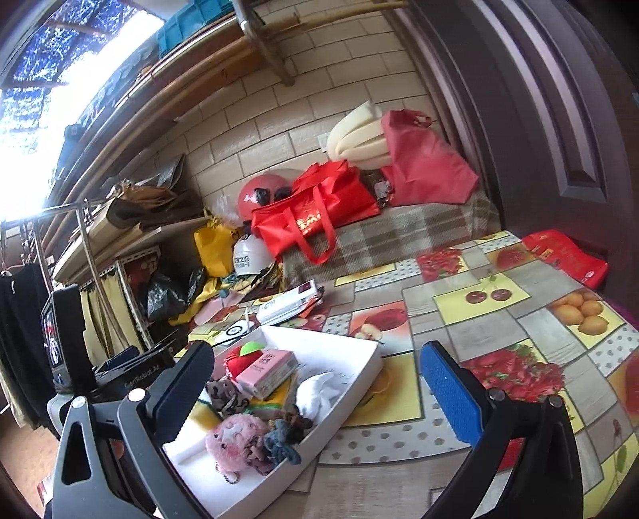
Comparing the spot at pixel 254,274 and the spot at pixel 383,302, the more distant object is the spot at pixel 254,274.
In camera coordinates, the spot at pixel 342,344 has a depth of 32.8 cm.
Between the spot at pixel 128,315 and the spot at pixel 321,231, the one that comes first in depth is the spot at pixel 321,231.
